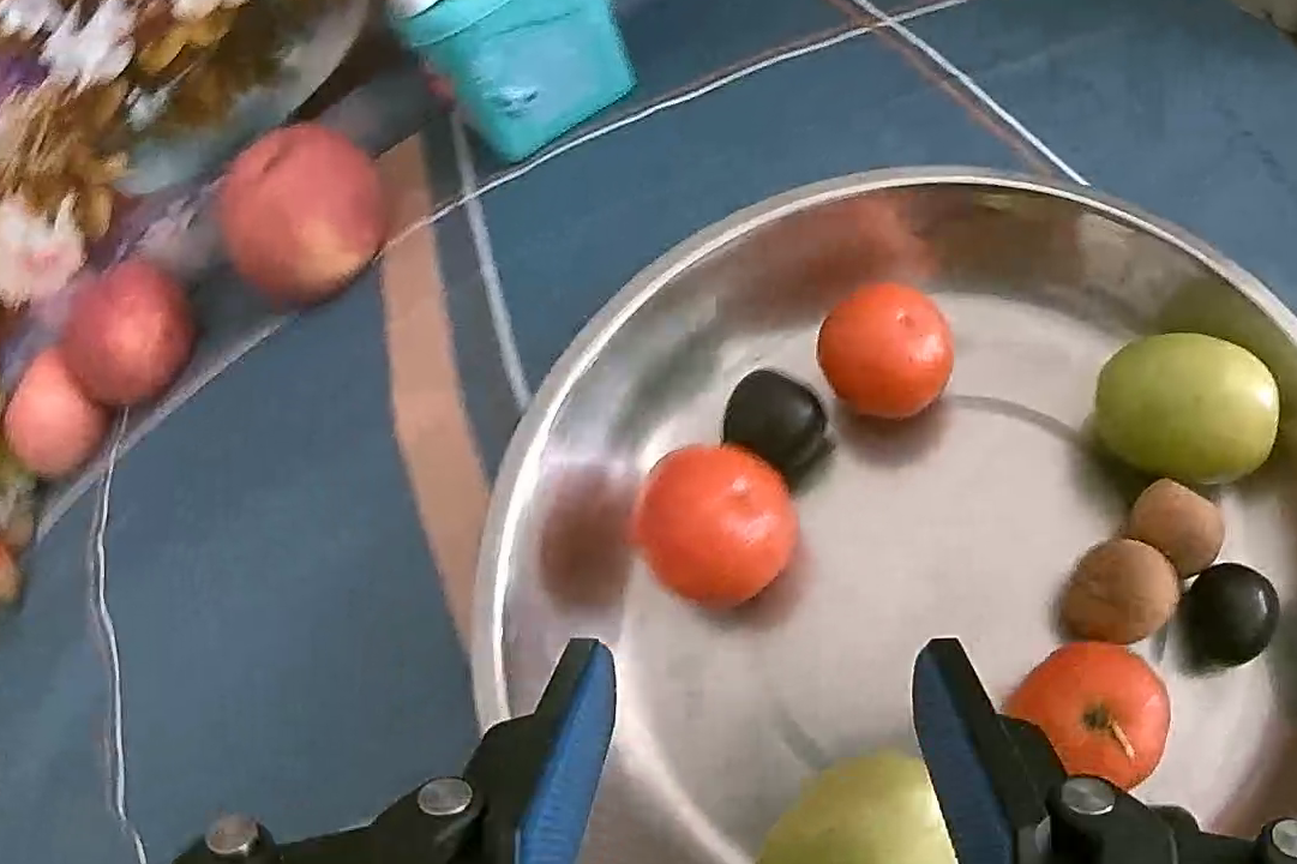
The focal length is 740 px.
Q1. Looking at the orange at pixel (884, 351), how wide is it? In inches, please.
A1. Something like 1.4 inches.

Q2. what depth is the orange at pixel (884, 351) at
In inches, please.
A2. Around 7.3 inches.

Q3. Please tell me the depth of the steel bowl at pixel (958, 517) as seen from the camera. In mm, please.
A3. The steel bowl at pixel (958, 517) sits about 193 millimetres away.

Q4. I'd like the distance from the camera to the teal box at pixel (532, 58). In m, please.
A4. 0.253 metres or so.

